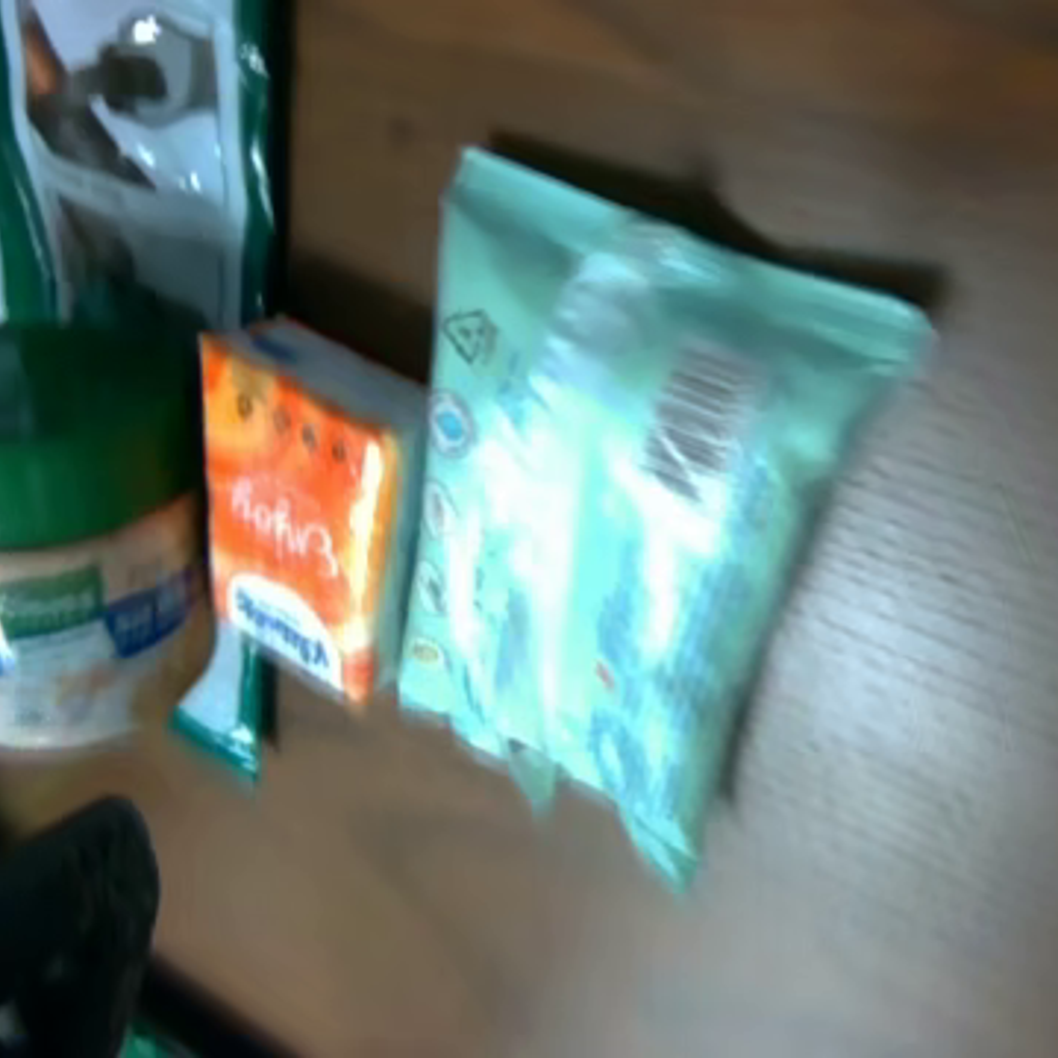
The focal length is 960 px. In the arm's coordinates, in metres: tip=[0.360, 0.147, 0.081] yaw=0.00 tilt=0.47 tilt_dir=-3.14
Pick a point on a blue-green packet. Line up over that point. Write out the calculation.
Blue-green packet: at (662, 380)
Where the gripper would land: (857, 521)
Offset right in the picture ≈ -0.029 m
Offset up in the picture ≈ 0.028 m
Picture right, in the arm's axes = (cos(yaw), sin(yaw)) = (cos(0.00), sin(0.00)) = (1.000, 0.000)
Picture up, in the arm's axes = (-sin(yaw), cos(yaw)) = (0.000, 1.000)
Move = offset right · picture right + offset up · picture up = -0.029 · (1.000, 0.000) + 0.028 · (0.000, 1.000) = (-0.029, 0.028) m
New position = tip + move = (0.360, 0.147) + (-0.029, 0.028) = (0.331, 0.175) m
Length of the move = √((-0.029)² + 0.028²) = 0.040 m
Lined up before moving (within 0.02 m)? 0.040 ≥ 0.02, so no
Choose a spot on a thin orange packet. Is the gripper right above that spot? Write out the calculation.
Thin orange packet: at (310, 412)
Where the gripper would land: (857, 521)
Offset right in the picture ≈ -0.103 m
Offset up in the picture ≈ 0.013 m
Picture right, in the arm's axes = (cos(yaw), sin(yaw)) = (cos(0.00), sin(0.00)) = (1.000, 0.000)
Picture up, in the arm's axes = (-sin(yaw), cos(yaw)) = (0.000, 1.000)
Move = offset right · picture right + offset up · picture up = -0.103 · (1.000, 0.000) + 0.013 · (0.000, 1.000) = (-0.103, 0.013) m
New position = tip + move = (0.360, 0.147) + (-0.103, 0.013) = (0.257, 0.160) m
Length of the move = √((-0.103)² + 0.013²) = 0.104 m
Lined up (within 0.02 m)? 0.104 ≥ 0.02, so no
